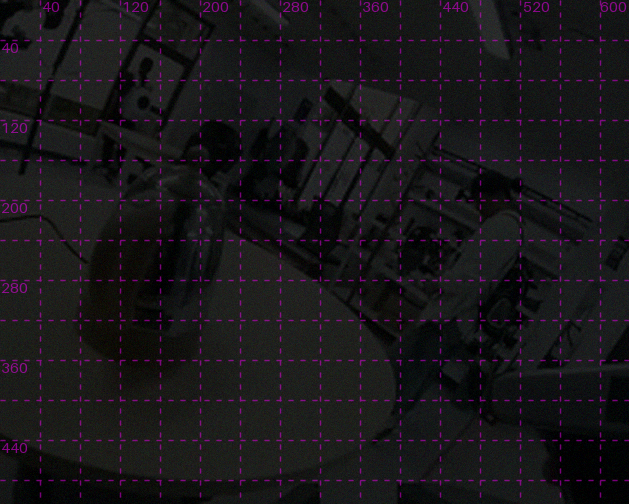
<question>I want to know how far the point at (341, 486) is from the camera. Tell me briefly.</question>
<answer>Around 125.3 centimetres.</answer>
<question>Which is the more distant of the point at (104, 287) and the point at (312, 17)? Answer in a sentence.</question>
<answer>The point at (312, 17) is the farther one.</answer>
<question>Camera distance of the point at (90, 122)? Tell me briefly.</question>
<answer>Somewhere near 458.1 centimetres.</answer>
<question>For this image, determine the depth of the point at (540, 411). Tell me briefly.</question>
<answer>Roughly 12.6 centimetres from the viewpoint.</answer>
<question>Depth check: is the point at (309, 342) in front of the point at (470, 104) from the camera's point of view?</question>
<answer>yes</answer>
